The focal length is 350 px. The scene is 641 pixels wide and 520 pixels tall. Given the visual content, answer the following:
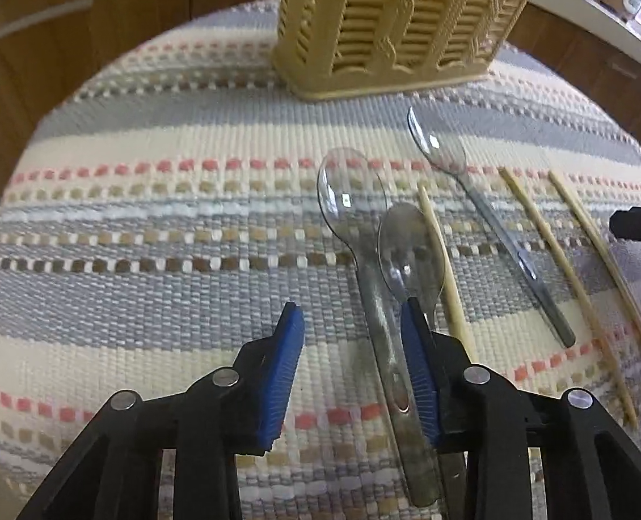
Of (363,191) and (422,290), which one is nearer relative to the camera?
(422,290)

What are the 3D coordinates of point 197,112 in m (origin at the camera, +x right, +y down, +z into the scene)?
(-0.078, -0.088, 0.191)

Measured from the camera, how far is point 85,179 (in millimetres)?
160

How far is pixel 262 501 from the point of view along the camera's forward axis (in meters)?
0.11

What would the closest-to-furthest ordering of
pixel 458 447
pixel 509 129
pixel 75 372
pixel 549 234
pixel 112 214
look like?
1. pixel 458 447
2. pixel 75 372
3. pixel 112 214
4. pixel 549 234
5. pixel 509 129

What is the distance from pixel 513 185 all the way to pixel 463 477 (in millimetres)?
177

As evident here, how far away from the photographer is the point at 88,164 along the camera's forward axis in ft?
0.54

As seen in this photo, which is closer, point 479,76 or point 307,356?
point 307,356

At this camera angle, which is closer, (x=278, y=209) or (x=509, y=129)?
(x=278, y=209)

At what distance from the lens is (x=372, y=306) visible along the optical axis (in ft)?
0.50

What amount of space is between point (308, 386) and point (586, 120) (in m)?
0.37

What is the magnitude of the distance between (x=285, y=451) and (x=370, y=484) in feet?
0.12

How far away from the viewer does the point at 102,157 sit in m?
0.17

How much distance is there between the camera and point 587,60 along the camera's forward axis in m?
0.43

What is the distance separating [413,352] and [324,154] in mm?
128

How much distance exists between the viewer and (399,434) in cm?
12.9

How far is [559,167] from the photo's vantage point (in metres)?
0.22

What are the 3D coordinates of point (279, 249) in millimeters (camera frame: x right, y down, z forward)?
(-19, -5, 160)

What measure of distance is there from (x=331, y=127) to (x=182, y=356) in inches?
5.97

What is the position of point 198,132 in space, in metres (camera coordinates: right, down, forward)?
(-0.072, -0.072, 0.185)

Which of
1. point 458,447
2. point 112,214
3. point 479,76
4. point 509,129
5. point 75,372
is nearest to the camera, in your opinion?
point 458,447

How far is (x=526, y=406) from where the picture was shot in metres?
0.06

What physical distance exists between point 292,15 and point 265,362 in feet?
0.64
